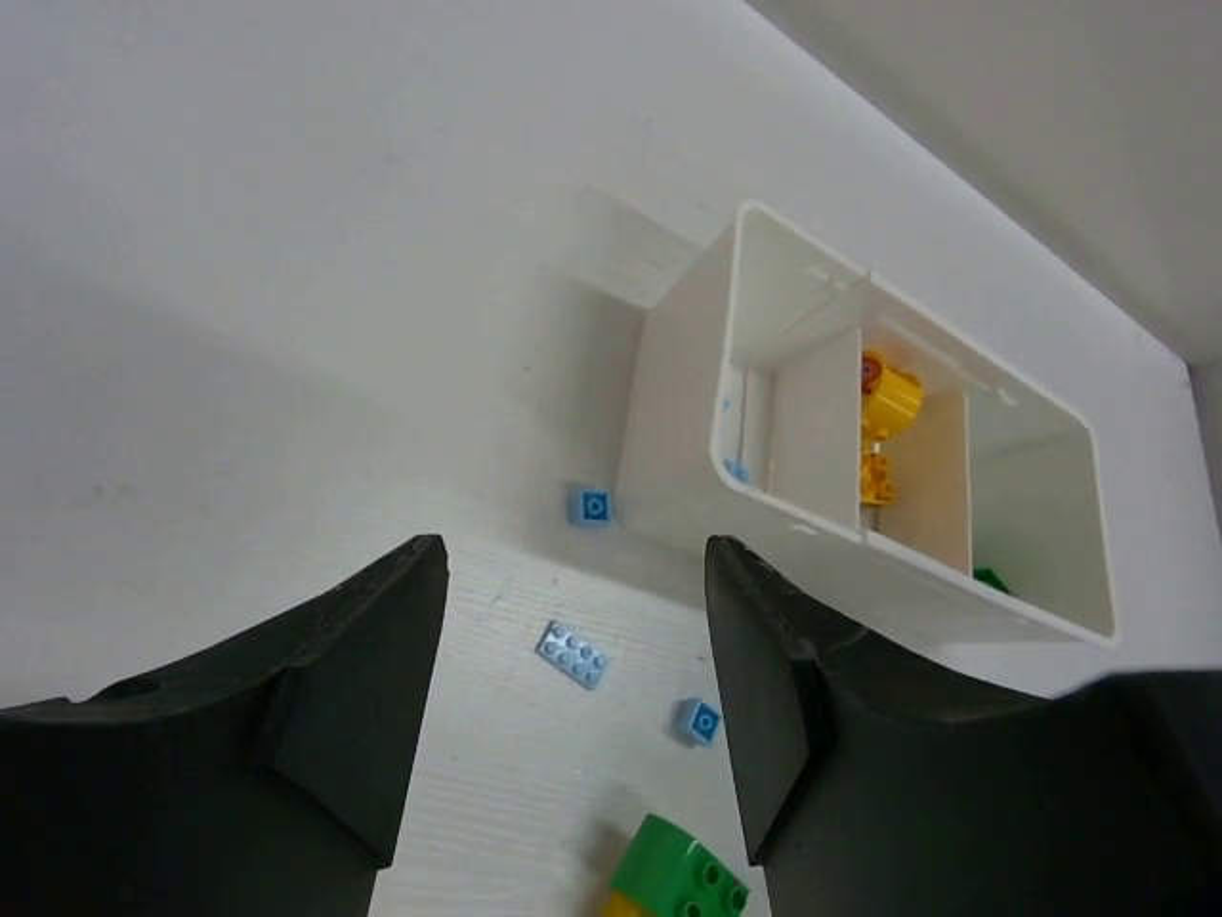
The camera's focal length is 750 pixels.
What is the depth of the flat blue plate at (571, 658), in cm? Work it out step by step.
Physical size ≈ 3.3 cm
Edges: (543, 633), (601, 677)
Size in the image = sqrt((601 - 543)^2 + (677 - 633)^2) = 73 px
Distance = focal length * physical size / size in the image = 750 * 3.3 / 73 = 33.9 cm
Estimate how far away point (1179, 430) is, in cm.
76.2
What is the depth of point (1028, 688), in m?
0.497
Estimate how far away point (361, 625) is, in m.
0.097
